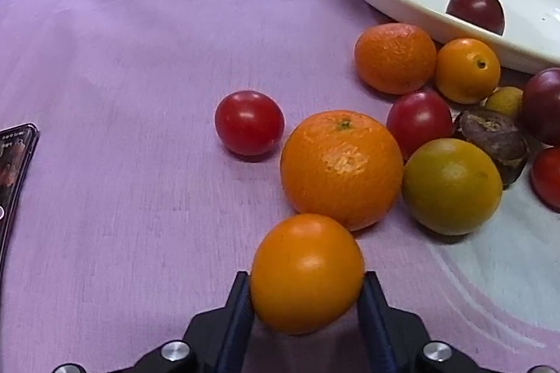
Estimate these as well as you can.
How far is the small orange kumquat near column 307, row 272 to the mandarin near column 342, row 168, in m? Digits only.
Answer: 0.037
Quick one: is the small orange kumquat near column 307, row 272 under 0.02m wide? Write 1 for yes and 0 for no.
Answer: 0
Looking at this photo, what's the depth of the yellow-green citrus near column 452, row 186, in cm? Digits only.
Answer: 12.1
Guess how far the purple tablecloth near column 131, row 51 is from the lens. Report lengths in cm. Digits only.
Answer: 20.2
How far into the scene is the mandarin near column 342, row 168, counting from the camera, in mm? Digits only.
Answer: 117
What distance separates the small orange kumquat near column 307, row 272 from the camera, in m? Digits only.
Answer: 0.099
